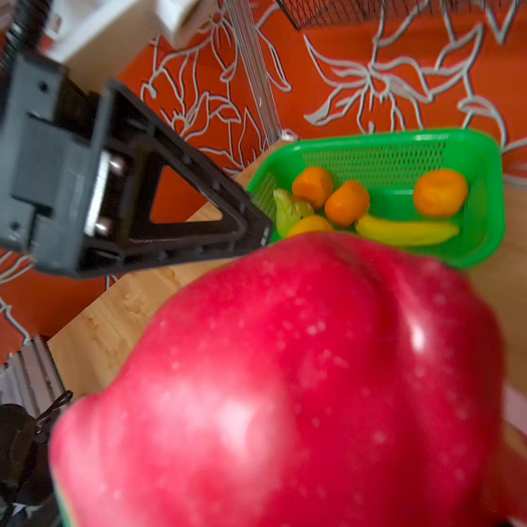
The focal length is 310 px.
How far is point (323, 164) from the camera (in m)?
0.60
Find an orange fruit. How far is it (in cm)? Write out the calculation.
Location: (348, 203)
Endpoints: (336, 191), (359, 217)
Apparent size = sqrt((359 - 336)^2 + (217 - 191)^2) = 35 px
Physical size: about 5.6 cm
Distance from the camera = focal length * physical size / apparent size = 310 * 5.6 / 35 = 49.6 cm
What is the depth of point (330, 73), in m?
0.65
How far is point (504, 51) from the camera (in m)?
0.43
